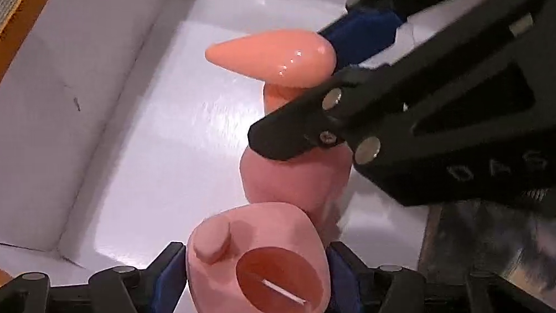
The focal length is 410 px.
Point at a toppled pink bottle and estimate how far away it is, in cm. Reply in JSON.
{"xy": [257, 259], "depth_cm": 13.4}
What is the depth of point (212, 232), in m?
0.126
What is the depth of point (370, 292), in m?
0.101
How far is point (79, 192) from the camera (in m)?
0.229
